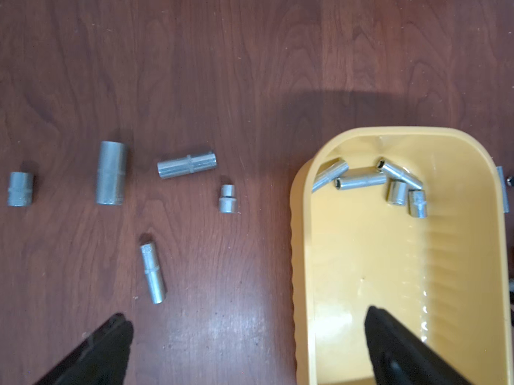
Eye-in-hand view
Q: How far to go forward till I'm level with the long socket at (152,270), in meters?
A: 0.084 meters
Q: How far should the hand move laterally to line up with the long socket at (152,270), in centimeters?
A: 8.0 centimeters to the left
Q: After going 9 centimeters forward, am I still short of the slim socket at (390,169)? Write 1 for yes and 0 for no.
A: 1
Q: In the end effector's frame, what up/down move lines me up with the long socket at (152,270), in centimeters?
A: 6.5 centimeters down
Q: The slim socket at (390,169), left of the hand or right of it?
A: right
